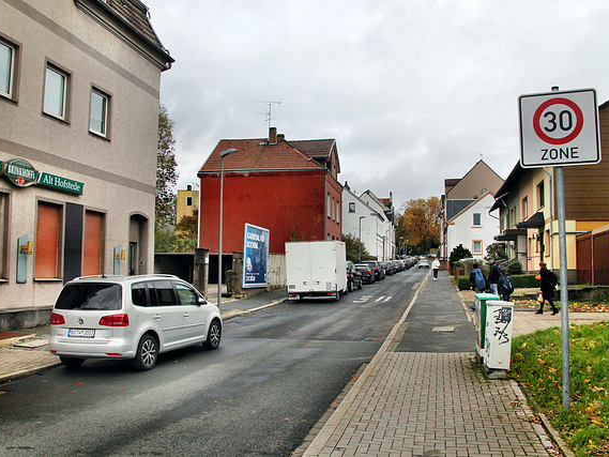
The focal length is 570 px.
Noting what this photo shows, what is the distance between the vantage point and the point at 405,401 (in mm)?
7003

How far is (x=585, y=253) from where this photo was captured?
23.2 metres

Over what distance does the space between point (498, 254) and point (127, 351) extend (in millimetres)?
32555

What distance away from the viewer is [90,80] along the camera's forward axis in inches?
642

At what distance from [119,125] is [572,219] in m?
19.6

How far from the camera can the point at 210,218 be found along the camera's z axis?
42.6 metres

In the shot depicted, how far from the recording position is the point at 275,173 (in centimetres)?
4212

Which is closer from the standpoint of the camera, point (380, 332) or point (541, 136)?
point (541, 136)

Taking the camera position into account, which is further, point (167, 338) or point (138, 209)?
point (138, 209)

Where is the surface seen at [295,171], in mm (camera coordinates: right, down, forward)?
(-631, -4172, 41728)

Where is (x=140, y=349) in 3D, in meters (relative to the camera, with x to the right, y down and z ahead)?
(-2.75, 2.03, 9.55)

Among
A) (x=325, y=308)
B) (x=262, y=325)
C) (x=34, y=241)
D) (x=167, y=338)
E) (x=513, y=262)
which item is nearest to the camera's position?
(x=167, y=338)

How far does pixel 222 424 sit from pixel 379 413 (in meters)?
1.78

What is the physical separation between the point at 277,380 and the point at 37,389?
3524mm

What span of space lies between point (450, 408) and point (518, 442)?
4.72 ft

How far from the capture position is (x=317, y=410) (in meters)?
6.98

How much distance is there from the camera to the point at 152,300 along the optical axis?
10.2 m

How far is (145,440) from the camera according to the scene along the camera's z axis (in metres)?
5.77

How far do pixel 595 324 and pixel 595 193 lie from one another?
1540cm

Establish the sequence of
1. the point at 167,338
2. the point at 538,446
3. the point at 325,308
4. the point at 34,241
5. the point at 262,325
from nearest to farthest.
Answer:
the point at 538,446 < the point at 167,338 < the point at 34,241 < the point at 262,325 < the point at 325,308

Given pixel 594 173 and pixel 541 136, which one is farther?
pixel 594 173

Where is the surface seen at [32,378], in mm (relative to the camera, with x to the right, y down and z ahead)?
(-4368, 2408, 9155)

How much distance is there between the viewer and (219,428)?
20.3 ft
